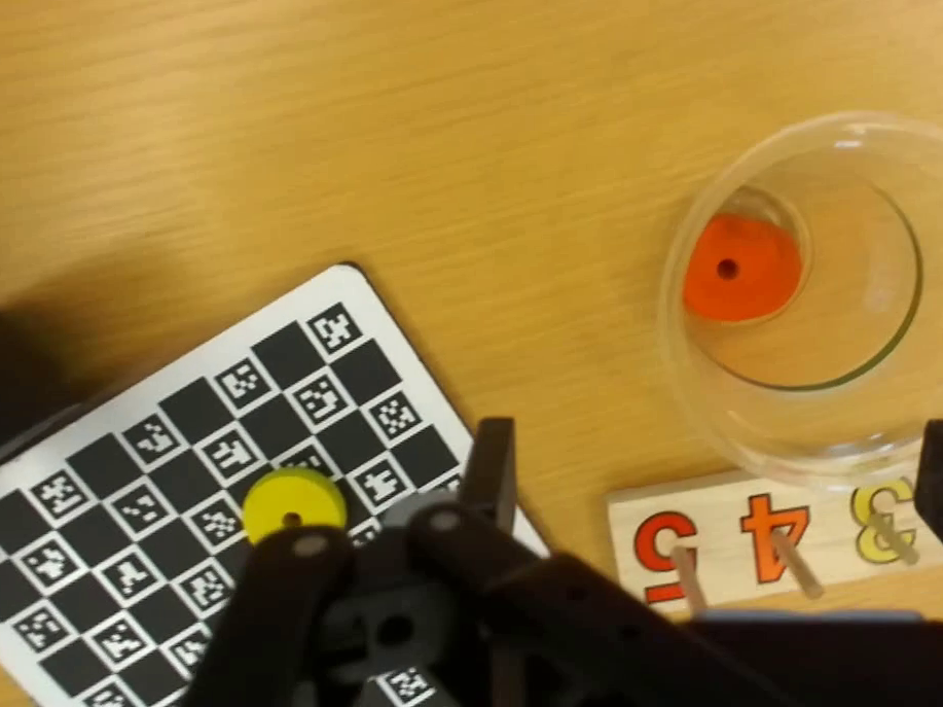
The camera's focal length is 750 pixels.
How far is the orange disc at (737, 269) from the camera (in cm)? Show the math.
True span ≈ 4.4 cm
Edges: (690, 259), (798, 283)
Span in the image = √((798 - 690)² + (283 - 259)²) = 111 px
Distance from the camera = focal length × true span / span in the image = 750 × 4.4 / 111 = 29.7 cm
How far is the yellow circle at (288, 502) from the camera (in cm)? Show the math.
True span ≈ 3.5 cm
Edges: (243, 511), (340, 492)
Span in the image = √((340 - 243)² + (511 - 492)²) = 99 px
Distance from the camera = focal length × true span / span in the image = 750 × 3.5 / 99 = 26.5 cm
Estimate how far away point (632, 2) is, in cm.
26.6
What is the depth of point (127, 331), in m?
0.284
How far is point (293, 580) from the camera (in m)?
0.099
